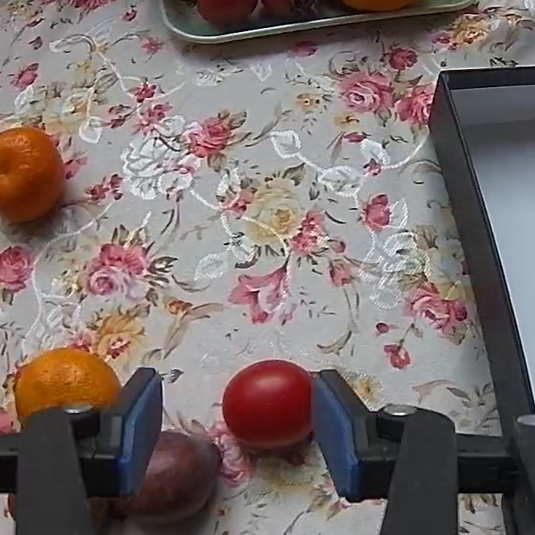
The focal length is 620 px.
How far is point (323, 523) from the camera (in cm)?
21.4
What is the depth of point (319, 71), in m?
0.306
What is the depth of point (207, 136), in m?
0.291
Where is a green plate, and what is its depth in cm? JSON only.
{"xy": [306, 21], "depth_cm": 31.9}
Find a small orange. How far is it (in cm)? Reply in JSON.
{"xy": [65, 382], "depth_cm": 20.9}
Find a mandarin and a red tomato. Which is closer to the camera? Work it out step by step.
Mandarin: pixel (20, 172), depth ≈ 25.5 cm
Red tomato: pixel (268, 404), depth ≈ 21.2 cm
Comparison: 21.2 < 25.5
Closer: red tomato
